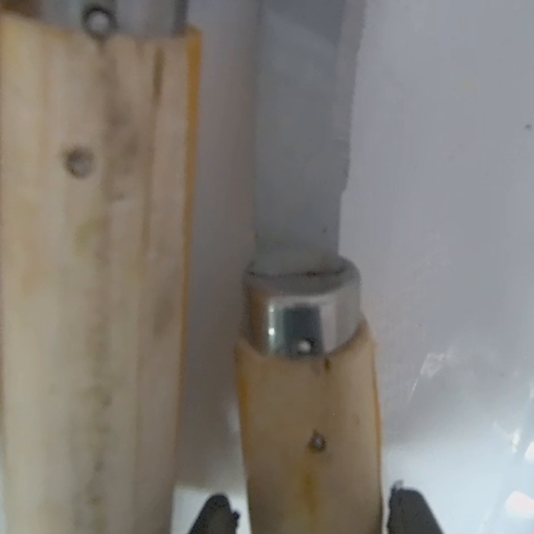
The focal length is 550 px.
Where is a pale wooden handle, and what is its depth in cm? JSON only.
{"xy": [309, 402], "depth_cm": 8.3}
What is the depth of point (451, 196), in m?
0.090
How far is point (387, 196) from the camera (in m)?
0.089
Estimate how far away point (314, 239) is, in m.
0.087
